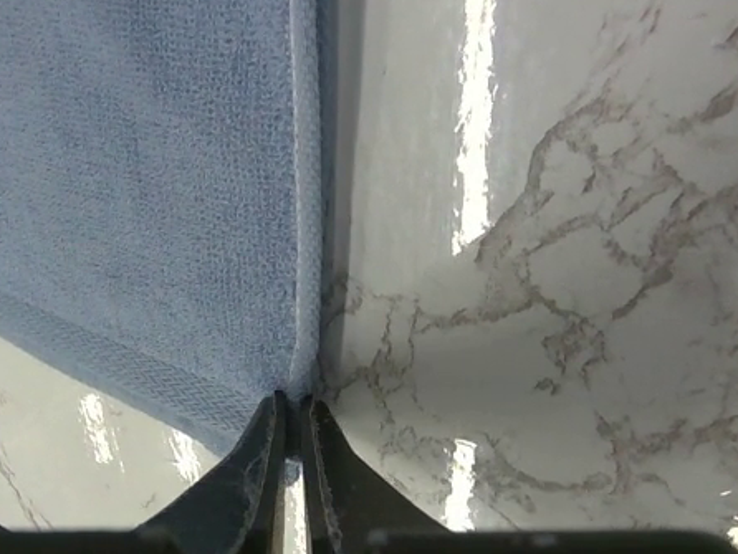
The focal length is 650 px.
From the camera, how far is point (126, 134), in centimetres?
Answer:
14.4 cm.
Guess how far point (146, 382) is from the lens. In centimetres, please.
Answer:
17.9 cm.
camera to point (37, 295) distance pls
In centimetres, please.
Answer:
19.2 cm.
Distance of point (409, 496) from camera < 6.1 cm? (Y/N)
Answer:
N.
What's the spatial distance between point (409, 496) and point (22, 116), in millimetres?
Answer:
139 mm.
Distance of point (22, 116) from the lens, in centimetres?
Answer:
16.0 cm.
